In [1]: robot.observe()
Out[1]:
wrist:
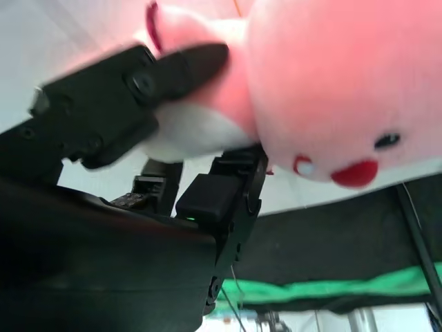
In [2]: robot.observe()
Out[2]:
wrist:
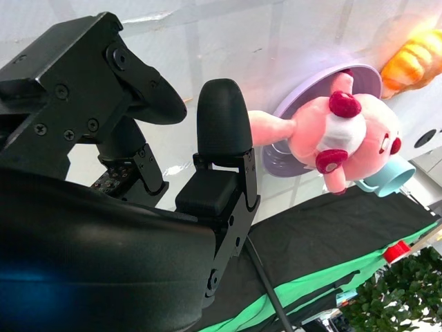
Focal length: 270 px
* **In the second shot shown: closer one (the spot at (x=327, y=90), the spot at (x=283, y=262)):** The spot at (x=327, y=90)
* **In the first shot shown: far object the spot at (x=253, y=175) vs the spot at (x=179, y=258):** The spot at (x=253, y=175)
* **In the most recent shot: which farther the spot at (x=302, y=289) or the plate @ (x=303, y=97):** The spot at (x=302, y=289)
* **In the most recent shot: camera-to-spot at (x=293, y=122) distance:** 12.4 in
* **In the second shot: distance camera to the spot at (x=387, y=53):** 14.4 in
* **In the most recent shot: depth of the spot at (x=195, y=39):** 9.4 in
